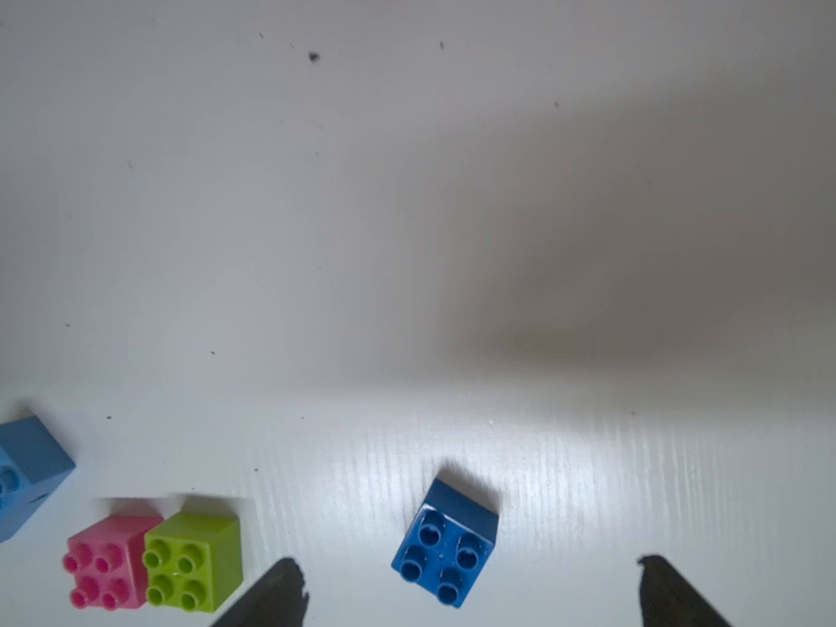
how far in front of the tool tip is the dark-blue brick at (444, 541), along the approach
4.9 centimetres
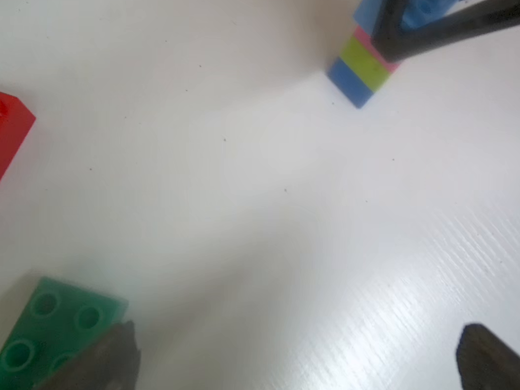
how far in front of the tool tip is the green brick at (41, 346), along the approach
1.5 centimetres
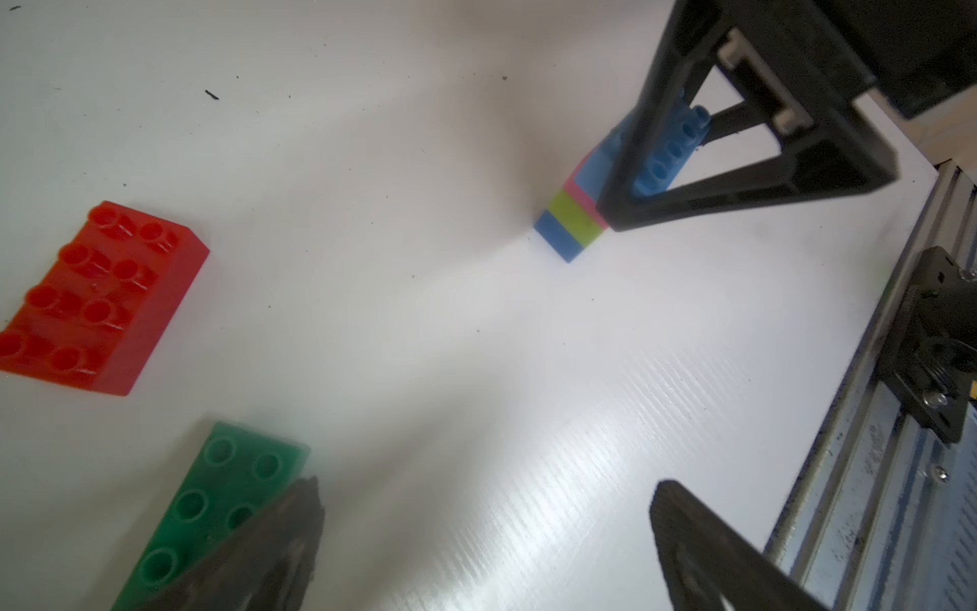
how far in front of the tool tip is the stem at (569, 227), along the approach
12.2 centimetres
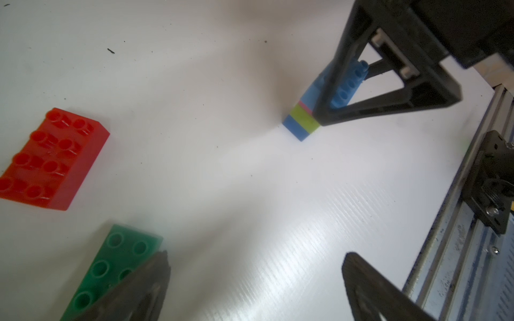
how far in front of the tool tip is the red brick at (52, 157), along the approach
4.8 centimetres
